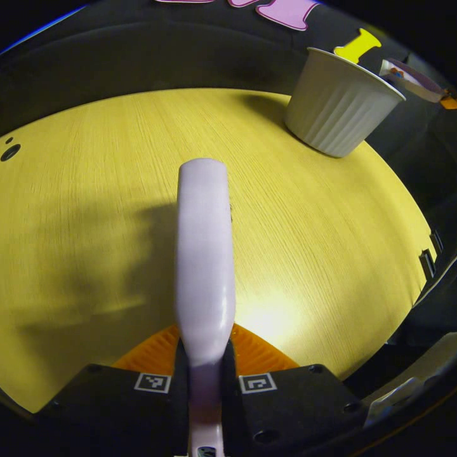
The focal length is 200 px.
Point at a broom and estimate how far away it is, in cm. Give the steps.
Position in the image: (205, 254)
Edges: (174, 307), (235, 307)
Size in pixels = 235 - 174 = 61 px
Real size ≈ 3.3 cm
Distance = focal length * real size / size in pixels = 200 * 3.3 / 61 = 10.8 cm
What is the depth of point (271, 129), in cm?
32.8
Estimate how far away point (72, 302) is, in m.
0.164
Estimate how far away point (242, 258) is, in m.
0.211
